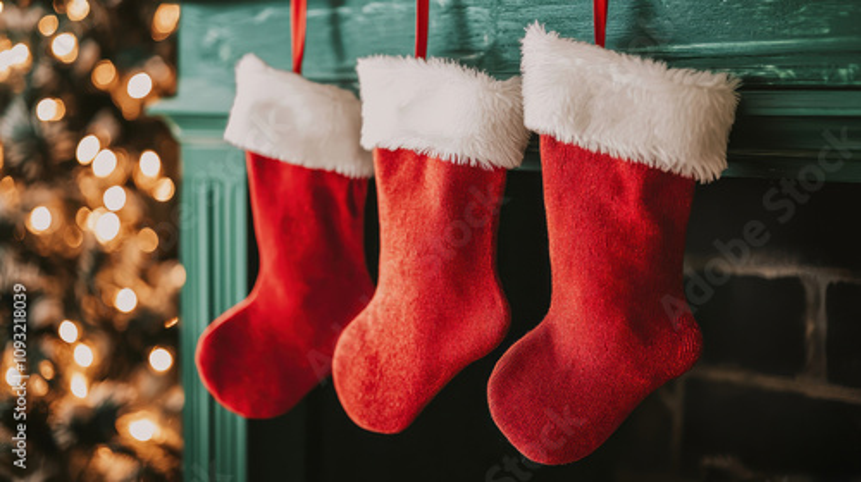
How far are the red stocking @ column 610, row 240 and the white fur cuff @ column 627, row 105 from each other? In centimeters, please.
14.3 cm.
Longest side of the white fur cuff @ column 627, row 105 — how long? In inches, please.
8.6 in.
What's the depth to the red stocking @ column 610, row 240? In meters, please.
1.146 m.
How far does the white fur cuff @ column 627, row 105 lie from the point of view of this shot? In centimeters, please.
109.9 cm.
